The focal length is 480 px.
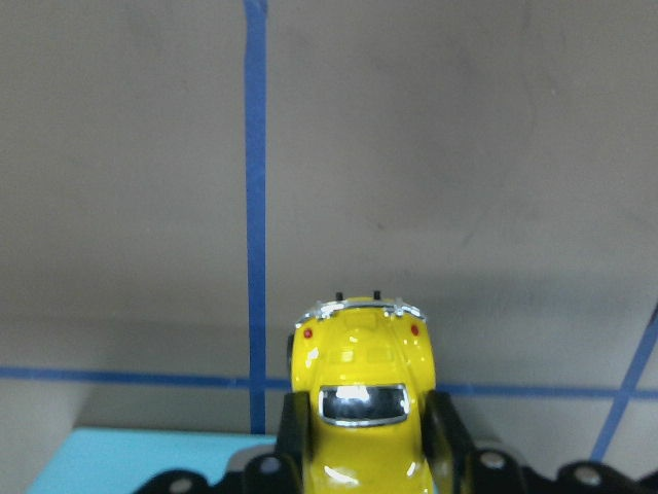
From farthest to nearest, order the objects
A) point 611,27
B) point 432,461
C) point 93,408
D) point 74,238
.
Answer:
point 93,408, point 74,238, point 611,27, point 432,461

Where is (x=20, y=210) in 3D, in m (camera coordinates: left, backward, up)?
(0.164, -0.251, 0.019)

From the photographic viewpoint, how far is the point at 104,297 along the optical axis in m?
0.28

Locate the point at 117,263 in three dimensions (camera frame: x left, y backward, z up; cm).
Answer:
(11.9, -26.6, -0.9)

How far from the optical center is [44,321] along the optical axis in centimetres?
28.2

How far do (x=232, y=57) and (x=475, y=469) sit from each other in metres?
0.19

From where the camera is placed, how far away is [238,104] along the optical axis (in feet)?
0.75

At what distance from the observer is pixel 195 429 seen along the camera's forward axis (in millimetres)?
322

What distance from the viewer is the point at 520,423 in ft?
1.06

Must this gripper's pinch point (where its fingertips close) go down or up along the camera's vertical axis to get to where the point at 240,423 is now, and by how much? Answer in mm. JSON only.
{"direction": "down", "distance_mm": 60}

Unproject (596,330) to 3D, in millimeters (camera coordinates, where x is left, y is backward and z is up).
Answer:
(-161, -289, -51)

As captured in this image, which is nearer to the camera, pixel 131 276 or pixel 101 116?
pixel 101 116

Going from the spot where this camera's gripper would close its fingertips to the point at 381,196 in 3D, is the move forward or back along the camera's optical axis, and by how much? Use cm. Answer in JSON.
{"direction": "forward", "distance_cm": 8.9}

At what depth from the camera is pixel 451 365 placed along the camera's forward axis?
0.30 metres

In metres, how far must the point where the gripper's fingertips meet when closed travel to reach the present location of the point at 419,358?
0.03

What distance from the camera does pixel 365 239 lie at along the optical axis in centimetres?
26.0

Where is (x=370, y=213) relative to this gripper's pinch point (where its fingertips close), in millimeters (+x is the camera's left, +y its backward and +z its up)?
(-9, -93, 75)

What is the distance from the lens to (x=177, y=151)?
238mm

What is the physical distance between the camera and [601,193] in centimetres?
25.0

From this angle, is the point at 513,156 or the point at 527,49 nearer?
the point at 527,49

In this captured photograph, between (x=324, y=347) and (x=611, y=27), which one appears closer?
(x=324, y=347)

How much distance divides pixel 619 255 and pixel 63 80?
0.987ft

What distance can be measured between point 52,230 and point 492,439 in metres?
0.31

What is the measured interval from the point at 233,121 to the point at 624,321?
9.93 inches

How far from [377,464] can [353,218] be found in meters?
0.14

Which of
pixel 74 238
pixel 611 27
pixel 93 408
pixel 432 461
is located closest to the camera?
pixel 432 461

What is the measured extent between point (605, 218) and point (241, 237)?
0.643 feet
